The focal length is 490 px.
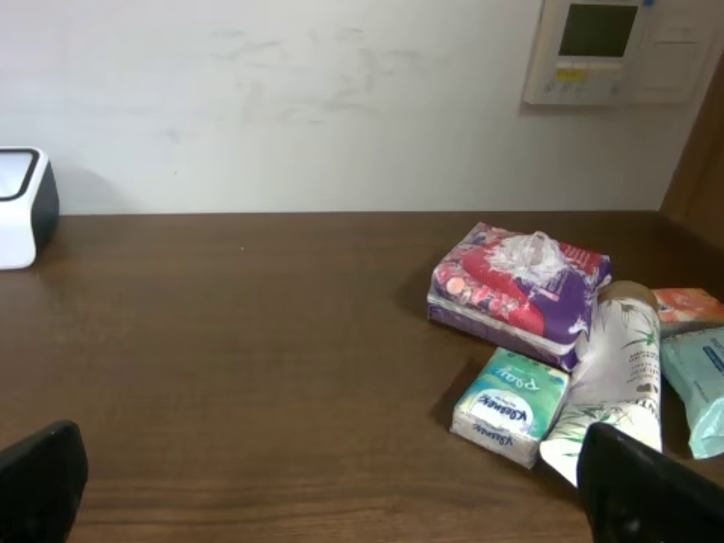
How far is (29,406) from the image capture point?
312 mm

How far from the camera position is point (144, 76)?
519mm

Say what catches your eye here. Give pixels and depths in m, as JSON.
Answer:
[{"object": "purple-red tissue packet", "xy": [521, 282], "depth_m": 0.390}, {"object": "small green tissue pack", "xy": [509, 398], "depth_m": 0.325}, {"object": "orange packet", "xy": [693, 308], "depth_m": 0.439}, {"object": "white tube", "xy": [620, 370], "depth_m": 0.348}, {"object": "wall panel", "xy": [602, 44], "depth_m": 0.591}]

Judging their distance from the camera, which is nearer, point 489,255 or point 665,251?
point 489,255

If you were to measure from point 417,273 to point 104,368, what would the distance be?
0.994 ft

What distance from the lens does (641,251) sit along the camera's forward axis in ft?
1.97

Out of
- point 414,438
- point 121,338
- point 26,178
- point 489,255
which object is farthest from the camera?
point 26,178

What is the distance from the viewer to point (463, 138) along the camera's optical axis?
62.2 cm

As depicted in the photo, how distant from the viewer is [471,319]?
1.315ft

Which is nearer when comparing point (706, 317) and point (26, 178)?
point (706, 317)

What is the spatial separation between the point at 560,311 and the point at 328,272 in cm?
22.4

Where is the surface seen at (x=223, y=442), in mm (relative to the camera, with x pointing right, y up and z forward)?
(-88, -108, 304)

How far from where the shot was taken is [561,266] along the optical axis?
41.9 cm

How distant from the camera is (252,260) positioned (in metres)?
0.51

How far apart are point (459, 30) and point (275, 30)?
20.8 centimetres

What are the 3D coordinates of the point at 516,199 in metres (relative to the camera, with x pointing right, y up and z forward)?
(0.208, 0.097, 0.678)

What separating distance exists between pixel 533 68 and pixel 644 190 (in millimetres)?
258

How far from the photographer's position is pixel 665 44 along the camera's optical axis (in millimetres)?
605
